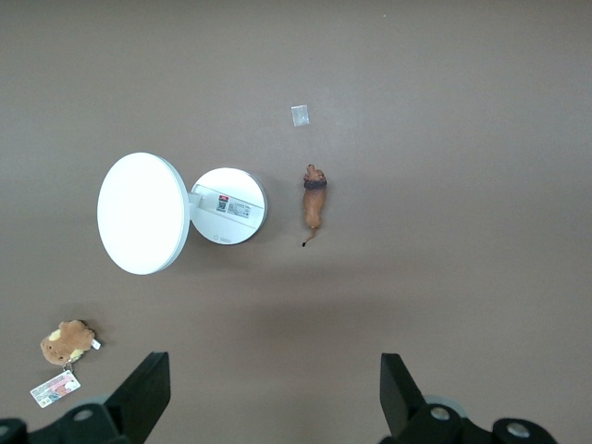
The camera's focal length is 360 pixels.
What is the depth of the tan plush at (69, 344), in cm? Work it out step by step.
Real span ≈ 5.8 cm
Edges: (55, 330), (80, 355)
Span in the image = √((80 - 55)² + (355 - 330)²) = 35 px
Distance from the camera = focal length · real span / span in the image = 360 · 5.8 / 35 = 59.7 cm
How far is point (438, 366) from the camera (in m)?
0.595
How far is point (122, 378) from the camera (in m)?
0.623
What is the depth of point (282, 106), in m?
0.559
